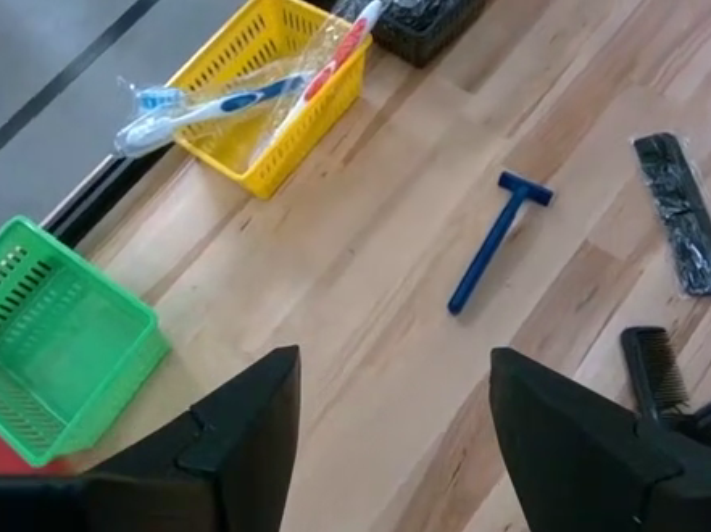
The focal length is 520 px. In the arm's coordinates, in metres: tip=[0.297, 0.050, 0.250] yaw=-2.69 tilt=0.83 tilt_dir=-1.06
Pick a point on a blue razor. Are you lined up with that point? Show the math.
Blue razor: pixel (492, 244)
Where the gripper would land if lowered straight down: (392, 496)
Error right in the picture: about 0.076 m
Error up in the picture: about 0.159 m
Picture right, in the arm's axes = (cos(yaw), sin(yaw)) = (cos(-2.69), sin(-2.69)) = (-0.900, -0.436)
Picture up, in the arm's axes = (-sin(yaw), cos(yaw)) = (0.436, -0.900)
Move = error right * picture right + error up * picture up = 0.076 * (-0.900, -0.436) + 0.159 * (0.436, -0.900) = (0.001, -0.176) m
Goal = tip + move = (0.297, 0.050) + (0.001, -0.176) = (0.298, -0.126) m
Distance to move = sqrt(0.001^2 + (-0.176)^2) = 0.176 m
Lined up (within 0.02 m)? 0.176 >= 0.02, so no
